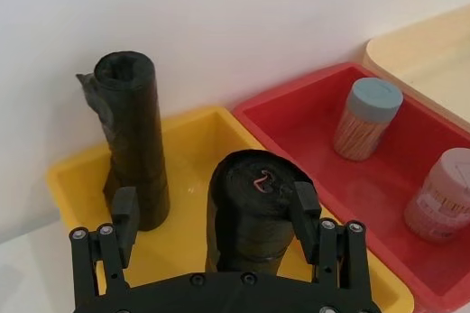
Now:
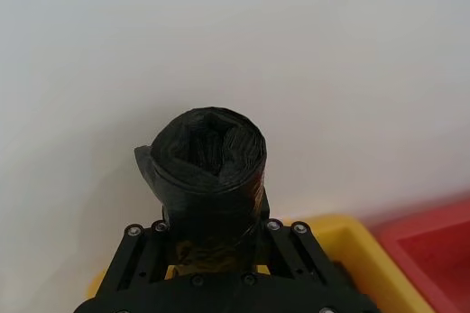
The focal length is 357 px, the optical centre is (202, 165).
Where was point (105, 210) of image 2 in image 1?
[36, 118]
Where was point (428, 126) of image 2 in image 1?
[247, 37]
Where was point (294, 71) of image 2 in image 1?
[145, 8]
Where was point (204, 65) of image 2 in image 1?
[84, 9]
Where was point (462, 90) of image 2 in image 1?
[263, 11]
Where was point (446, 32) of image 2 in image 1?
out of view
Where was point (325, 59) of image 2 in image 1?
out of view
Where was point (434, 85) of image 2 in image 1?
[243, 9]
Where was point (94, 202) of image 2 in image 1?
[26, 113]
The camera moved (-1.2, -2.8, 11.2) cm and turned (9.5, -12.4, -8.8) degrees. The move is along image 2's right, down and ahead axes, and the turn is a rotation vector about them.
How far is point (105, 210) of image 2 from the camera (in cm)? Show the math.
Match in image 1: (36, 118)
Lens distortion: small
Without the rotation = (36, 118) rotated by (-9.5, 12.4, 8.8) degrees = (128, 161)
Shift in y = 161 - 210 = -49 px
Pixels from centre = 161 - 165 = -4 px
Depth = (focal length * move down - pixels from centre * move ahead) / shift = (357 * (-2.8) - (-4) * 11.2) / (-49) = (-999.6 - (-44.8)) / (-49) = -954.8 / (-49) = 19.5 cm
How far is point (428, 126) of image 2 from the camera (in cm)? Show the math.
Match in image 1: (247, 37)
Lens distortion: small
Without the rotation = (247, 37) rotated by (-9.5, 12.4, 8.8) degrees = (340, 110)
Shift in x = 340 - 428 = -88 px
Pixels from centre = 340 - 202 = 138 px
Depth = (focal length * move right - pixels from centre * move ahead) / shift = (357 * (-1.2) - 138 * 11.2) / (-88) = (-428.4 - 1545.6) / (-88) = -1974 / (-88) = 22.4 cm
